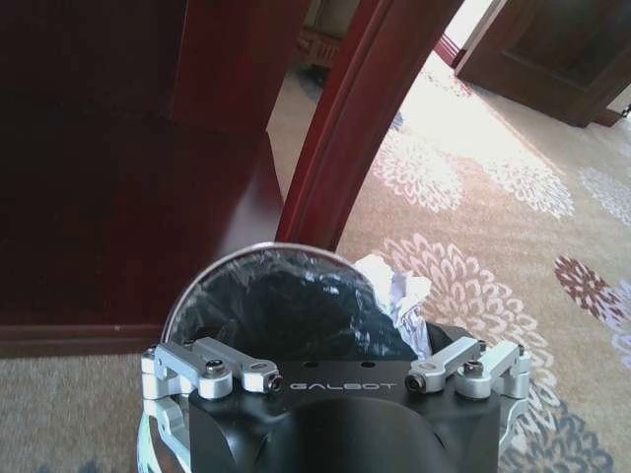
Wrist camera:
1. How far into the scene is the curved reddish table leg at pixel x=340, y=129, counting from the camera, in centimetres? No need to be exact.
~37 centimeters
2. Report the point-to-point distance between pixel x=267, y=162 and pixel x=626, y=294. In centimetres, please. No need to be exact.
~106 centimeters
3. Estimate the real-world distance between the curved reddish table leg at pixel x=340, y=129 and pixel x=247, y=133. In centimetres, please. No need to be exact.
~42 centimeters
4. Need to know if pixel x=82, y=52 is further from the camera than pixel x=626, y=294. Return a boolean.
False
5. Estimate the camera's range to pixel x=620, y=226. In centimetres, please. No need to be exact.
~137 centimeters
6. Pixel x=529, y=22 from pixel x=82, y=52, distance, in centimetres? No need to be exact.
~176 centimeters
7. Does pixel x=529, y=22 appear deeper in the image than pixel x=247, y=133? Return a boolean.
True
